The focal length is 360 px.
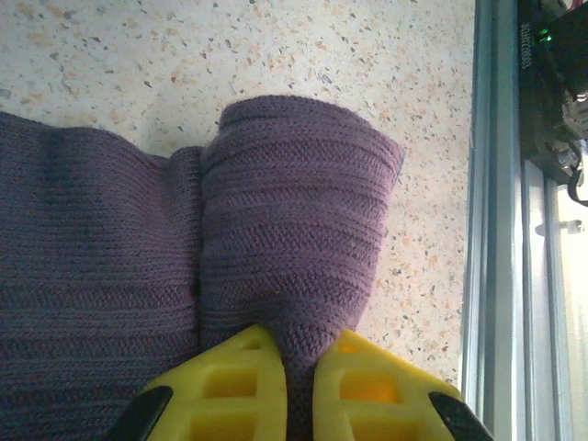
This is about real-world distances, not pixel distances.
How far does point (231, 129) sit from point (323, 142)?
0.077ft

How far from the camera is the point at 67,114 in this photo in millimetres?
100

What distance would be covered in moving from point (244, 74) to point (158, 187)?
63 mm

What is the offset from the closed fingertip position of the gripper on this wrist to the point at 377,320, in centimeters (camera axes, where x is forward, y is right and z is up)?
(5.1, 3.2, -0.6)

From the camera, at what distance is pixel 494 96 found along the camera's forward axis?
9.80 inches

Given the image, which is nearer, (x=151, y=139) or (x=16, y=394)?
(x=16, y=394)

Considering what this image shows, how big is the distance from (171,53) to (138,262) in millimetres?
76

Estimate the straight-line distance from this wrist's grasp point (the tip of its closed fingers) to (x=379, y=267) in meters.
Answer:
0.069

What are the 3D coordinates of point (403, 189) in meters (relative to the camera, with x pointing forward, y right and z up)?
(0.170, 0.052, 0.014)

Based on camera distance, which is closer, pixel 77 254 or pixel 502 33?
pixel 77 254

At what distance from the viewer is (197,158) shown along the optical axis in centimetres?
10.1

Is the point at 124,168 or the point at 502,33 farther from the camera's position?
the point at 502,33

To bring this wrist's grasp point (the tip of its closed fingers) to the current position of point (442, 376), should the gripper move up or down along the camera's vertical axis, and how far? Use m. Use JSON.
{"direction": "down", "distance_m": 0.035}

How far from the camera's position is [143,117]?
112 mm

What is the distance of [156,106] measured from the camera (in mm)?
115

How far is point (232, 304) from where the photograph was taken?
8.4 centimetres

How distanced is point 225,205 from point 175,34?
2.94 inches

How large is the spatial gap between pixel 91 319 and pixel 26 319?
0.012 meters

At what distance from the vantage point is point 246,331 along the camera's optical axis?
0.269ft

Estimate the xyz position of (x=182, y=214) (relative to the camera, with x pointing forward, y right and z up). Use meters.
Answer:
(0.095, -0.030, 0.001)

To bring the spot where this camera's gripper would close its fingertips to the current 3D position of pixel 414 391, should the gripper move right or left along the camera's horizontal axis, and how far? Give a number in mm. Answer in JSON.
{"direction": "right", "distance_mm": 20}

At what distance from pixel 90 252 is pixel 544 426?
0.233 metres

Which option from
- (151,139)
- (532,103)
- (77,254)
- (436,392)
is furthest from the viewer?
(532,103)

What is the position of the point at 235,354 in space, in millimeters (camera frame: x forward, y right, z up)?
(76, -12, -29)

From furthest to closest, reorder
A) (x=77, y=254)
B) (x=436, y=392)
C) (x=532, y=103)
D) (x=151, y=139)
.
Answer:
(x=532, y=103), (x=151, y=139), (x=77, y=254), (x=436, y=392)

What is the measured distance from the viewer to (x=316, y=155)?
8.5 cm

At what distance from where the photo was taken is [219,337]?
87 millimetres
